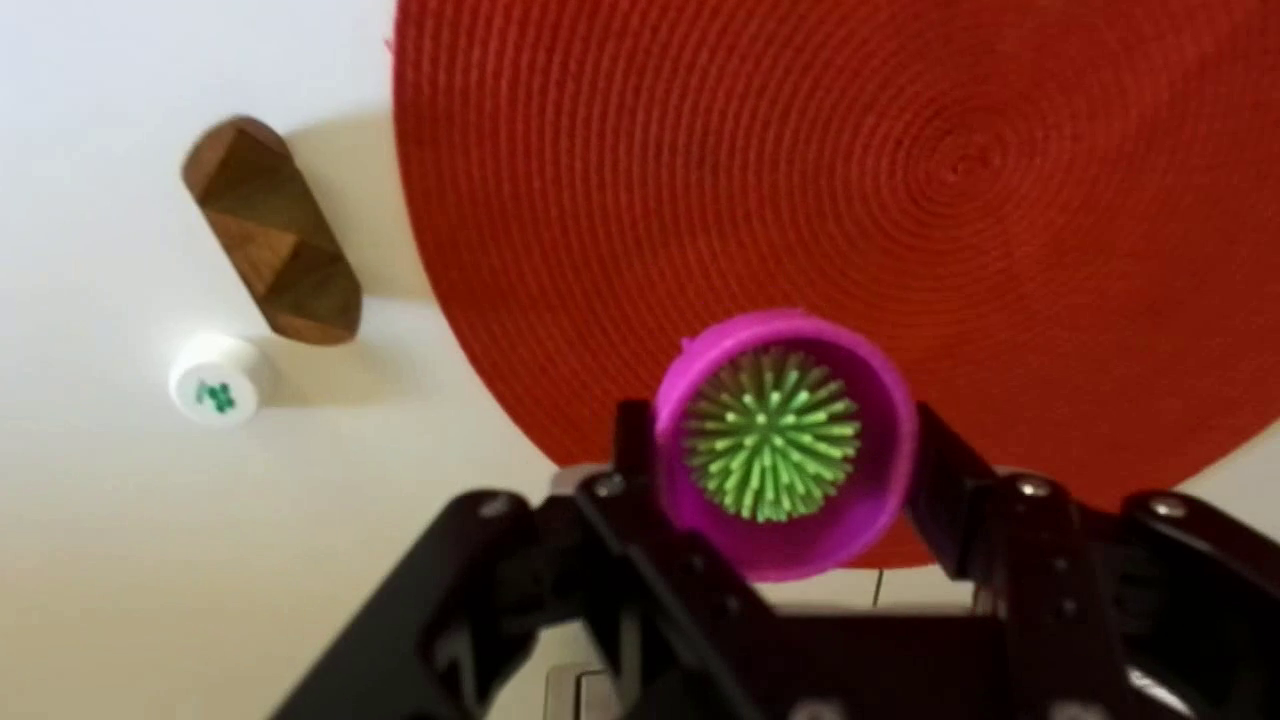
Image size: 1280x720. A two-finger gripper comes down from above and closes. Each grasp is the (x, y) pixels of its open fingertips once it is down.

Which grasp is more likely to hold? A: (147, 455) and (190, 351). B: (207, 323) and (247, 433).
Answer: B

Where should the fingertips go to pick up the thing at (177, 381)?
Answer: [[150, 335], [286, 421]]

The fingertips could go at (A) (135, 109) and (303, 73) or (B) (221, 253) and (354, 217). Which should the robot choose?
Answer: B

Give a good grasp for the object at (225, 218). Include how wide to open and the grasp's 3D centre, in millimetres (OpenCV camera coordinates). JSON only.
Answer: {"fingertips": [[201, 270], [379, 207]], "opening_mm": 64, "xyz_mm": [-114, -40, 237]}

